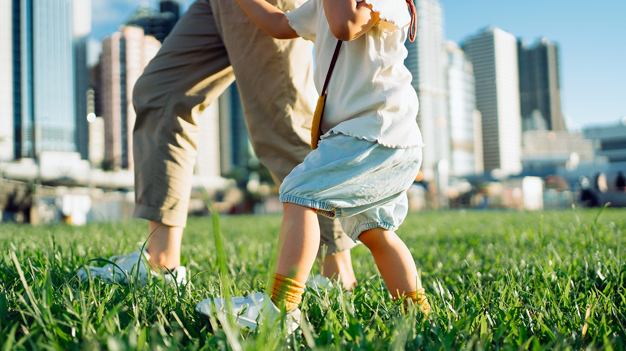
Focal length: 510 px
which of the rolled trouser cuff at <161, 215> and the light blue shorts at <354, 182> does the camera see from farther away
the rolled trouser cuff
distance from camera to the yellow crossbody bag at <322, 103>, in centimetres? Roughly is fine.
about 102 cm
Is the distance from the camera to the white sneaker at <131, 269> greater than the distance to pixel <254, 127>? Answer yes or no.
no
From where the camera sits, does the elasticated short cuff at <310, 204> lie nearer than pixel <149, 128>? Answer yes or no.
yes
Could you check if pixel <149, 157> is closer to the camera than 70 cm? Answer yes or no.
no
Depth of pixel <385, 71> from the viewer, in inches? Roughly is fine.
about 39 in
